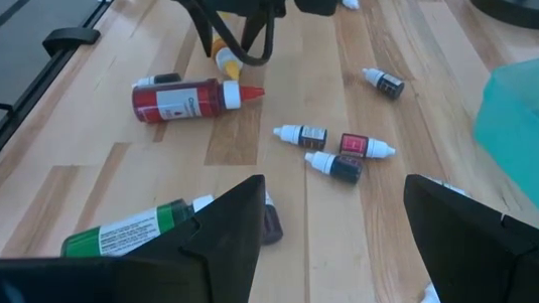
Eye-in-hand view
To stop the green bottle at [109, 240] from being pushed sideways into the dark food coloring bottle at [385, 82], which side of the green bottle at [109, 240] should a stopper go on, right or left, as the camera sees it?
right
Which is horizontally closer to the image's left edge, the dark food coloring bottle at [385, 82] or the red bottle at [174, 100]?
the red bottle
